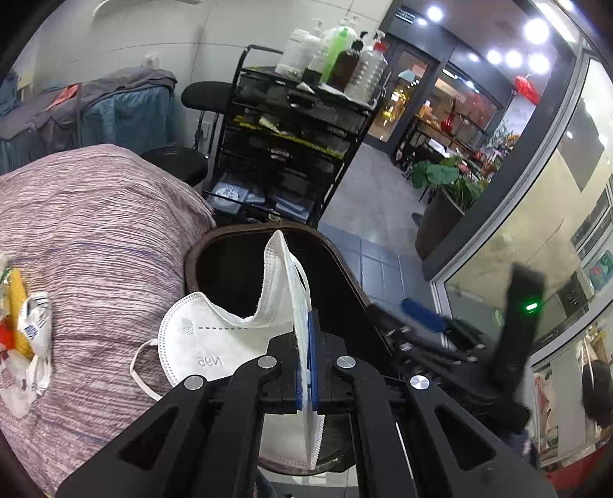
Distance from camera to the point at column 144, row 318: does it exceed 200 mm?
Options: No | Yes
No
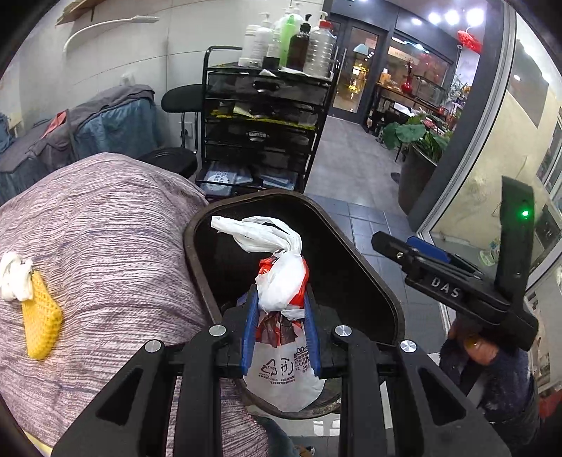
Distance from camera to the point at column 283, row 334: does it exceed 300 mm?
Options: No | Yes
No
